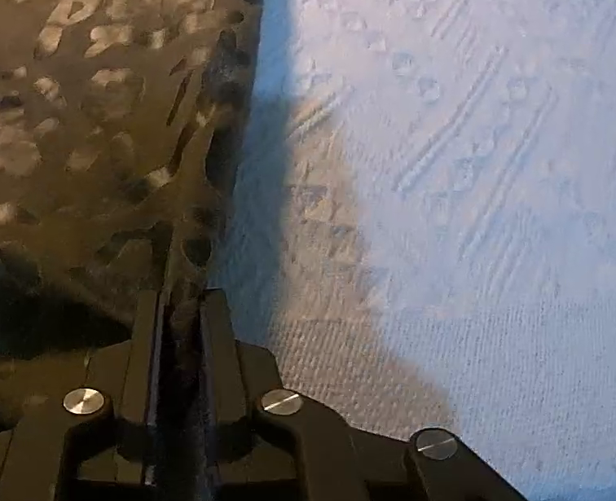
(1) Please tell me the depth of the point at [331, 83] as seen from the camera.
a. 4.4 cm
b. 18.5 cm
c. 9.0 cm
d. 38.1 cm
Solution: b.
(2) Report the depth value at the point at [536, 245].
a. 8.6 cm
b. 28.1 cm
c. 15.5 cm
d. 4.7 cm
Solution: c.
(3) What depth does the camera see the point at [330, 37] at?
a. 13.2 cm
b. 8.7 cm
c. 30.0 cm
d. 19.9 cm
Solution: d.
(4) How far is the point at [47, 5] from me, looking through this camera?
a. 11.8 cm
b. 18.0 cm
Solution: b.
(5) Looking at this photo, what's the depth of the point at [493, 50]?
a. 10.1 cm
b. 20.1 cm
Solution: b.
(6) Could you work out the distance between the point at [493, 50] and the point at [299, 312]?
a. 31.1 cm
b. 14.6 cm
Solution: b.
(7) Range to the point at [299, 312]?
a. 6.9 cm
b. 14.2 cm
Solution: b.
